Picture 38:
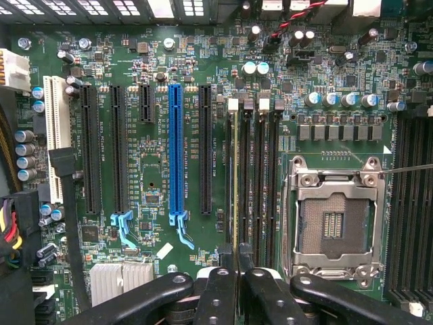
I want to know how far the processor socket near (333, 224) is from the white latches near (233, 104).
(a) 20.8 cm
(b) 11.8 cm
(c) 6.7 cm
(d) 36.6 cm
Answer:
(b) 11.8 cm
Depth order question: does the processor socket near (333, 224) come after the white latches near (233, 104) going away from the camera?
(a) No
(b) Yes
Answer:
(b) Yes
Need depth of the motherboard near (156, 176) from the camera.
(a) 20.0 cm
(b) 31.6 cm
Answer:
(a) 20.0 cm
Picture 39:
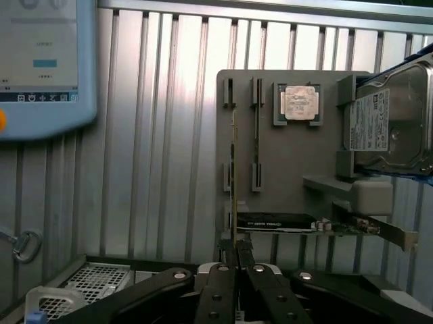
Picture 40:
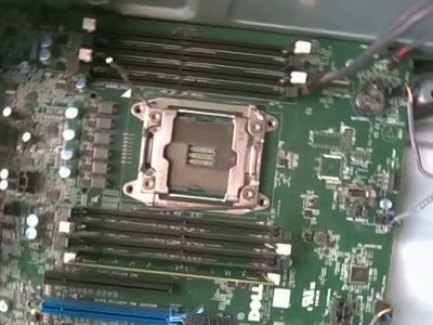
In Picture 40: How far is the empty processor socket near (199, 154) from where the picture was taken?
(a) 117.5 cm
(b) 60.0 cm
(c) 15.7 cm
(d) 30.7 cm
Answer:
(d) 30.7 cm
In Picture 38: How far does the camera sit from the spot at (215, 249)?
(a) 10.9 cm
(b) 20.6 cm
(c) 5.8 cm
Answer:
(b) 20.6 cm
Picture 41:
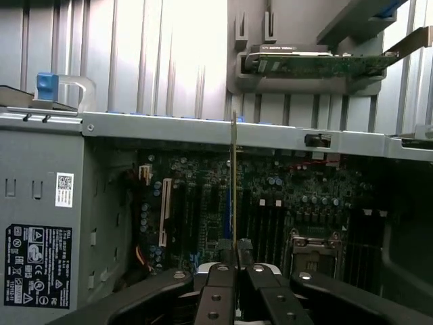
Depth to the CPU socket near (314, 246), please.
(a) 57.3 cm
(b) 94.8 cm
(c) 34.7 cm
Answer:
(c) 34.7 cm
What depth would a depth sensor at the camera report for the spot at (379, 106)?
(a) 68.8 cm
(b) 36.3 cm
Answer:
(b) 36.3 cm
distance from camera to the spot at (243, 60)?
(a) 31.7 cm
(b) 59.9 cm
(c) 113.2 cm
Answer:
(a) 31.7 cm
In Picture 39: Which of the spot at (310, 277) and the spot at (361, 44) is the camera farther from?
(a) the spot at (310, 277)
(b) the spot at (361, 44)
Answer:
(b) the spot at (361, 44)
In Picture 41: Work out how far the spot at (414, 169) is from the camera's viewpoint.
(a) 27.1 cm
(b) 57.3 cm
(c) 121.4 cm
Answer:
(a) 27.1 cm
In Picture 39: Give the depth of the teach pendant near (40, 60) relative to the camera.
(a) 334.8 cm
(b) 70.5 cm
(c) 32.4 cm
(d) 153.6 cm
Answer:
(c) 32.4 cm
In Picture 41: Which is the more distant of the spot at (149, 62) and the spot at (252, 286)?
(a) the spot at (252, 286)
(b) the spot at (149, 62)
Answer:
(b) the spot at (149, 62)
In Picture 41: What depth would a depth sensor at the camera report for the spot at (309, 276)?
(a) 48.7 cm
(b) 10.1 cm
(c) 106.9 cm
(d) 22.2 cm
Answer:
(b) 10.1 cm
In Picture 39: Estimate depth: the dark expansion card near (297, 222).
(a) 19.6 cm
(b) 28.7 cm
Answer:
(b) 28.7 cm
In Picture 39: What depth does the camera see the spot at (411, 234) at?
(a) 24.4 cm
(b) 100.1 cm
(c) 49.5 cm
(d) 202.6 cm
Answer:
(a) 24.4 cm
